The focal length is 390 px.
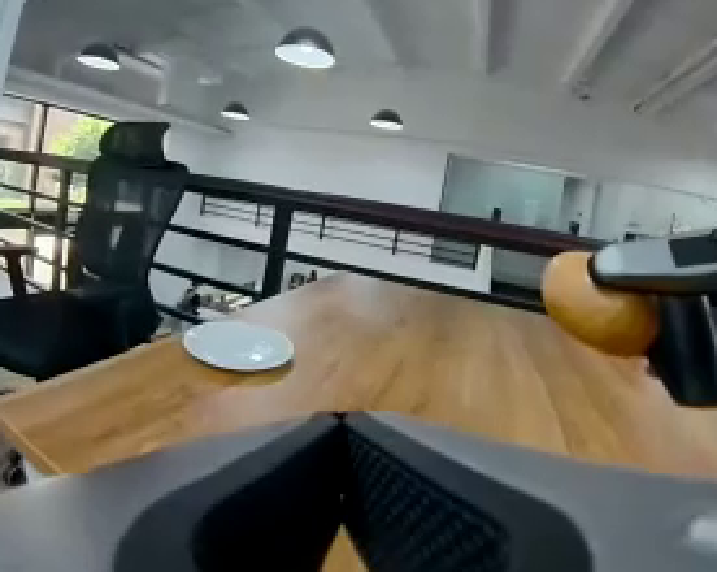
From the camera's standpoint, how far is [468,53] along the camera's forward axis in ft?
16.554

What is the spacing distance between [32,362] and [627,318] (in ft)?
3.965

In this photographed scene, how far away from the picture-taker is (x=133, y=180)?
4.086ft

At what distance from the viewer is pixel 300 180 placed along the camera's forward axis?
6560 millimetres

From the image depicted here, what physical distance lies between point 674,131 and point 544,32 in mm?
3048

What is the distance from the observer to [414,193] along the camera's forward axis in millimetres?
6285

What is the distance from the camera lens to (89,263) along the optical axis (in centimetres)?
128.9

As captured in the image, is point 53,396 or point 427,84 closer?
point 53,396

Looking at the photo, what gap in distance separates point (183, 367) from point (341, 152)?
6.334 meters

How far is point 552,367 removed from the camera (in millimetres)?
689

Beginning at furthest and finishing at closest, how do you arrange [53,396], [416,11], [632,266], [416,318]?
[416,11] → [416,318] → [53,396] → [632,266]

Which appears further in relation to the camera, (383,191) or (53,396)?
(383,191)

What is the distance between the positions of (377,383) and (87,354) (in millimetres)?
925

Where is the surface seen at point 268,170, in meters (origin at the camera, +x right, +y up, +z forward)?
(-1.592, 2.036, 6.626)

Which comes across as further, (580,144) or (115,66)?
(580,144)

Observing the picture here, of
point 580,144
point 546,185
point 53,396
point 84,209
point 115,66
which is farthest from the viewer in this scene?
point 546,185

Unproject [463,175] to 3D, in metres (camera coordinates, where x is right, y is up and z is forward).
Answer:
(1.879, 1.897, 6.631)

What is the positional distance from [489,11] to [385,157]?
285.3 cm

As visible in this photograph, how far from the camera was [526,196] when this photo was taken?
6.618m

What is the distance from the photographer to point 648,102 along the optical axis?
16.027 ft

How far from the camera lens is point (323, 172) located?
21.211 feet

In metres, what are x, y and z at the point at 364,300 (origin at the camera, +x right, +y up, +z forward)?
(0.016, -0.035, 0.937)

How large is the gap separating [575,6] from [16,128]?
24.233ft
